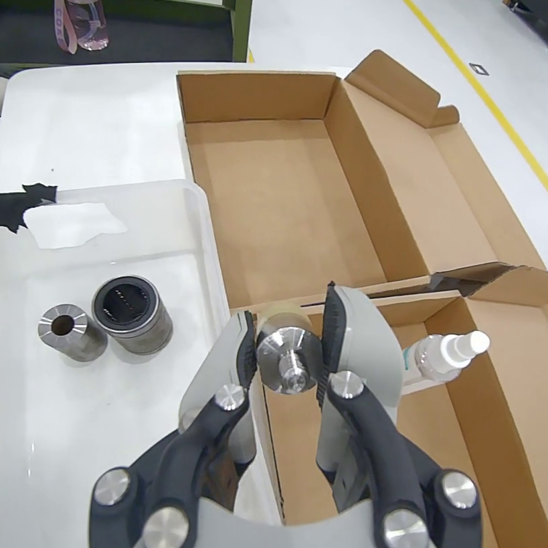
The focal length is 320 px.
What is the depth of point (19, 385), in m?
0.28
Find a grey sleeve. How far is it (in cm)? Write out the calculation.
Pixel: (71, 334)
Opposite edges: (43, 314), (105, 350)
Span in pixels = sqrt((105 - 43)^2 + (350 - 314)^2) = 72 px
Physical span: about 5.9 cm
Depth = focal length * physical span / span in pixels = 320 * 5.9 / 72 = 26.2 cm
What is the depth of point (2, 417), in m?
0.26
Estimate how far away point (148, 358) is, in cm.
30.7
